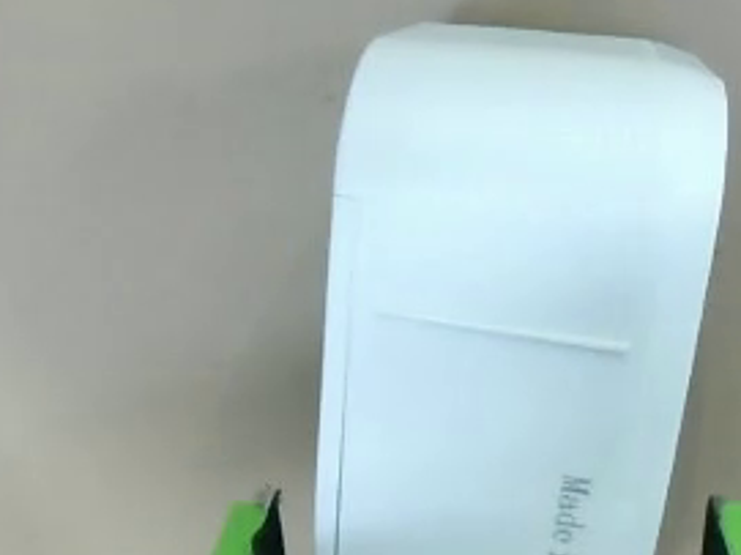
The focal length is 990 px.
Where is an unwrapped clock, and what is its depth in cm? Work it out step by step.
Position in the image: (515, 482)
Edges: (318, 424), (675, 455)
Size in the image = sqrt((675 - 318)^2 + (455 - 424)^2) = 358 px
Physical size ≈ 4.6 cm
Distance from the camera = focal length * physical size / size in the image = 990 * 4.6 / 358 = 12.7 cm
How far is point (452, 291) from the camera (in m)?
0.117
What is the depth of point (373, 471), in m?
0.126
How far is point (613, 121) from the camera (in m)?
0.111
